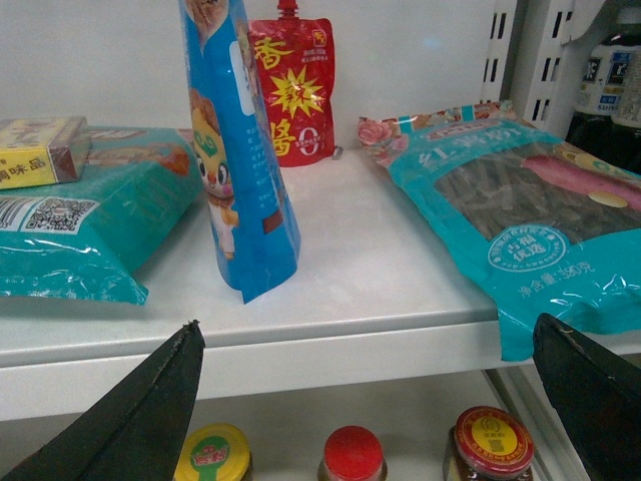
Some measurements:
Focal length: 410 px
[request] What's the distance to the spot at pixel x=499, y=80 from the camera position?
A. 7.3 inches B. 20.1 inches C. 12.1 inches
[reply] B
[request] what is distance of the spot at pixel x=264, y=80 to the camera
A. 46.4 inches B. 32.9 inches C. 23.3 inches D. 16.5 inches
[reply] D
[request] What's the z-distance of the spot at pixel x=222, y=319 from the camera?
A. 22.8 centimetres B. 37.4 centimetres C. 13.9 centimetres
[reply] A
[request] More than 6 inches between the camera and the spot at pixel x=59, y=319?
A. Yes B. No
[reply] A
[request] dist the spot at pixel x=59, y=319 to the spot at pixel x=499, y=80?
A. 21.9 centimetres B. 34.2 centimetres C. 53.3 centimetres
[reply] C
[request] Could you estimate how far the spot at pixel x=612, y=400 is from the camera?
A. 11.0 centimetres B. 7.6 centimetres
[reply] B
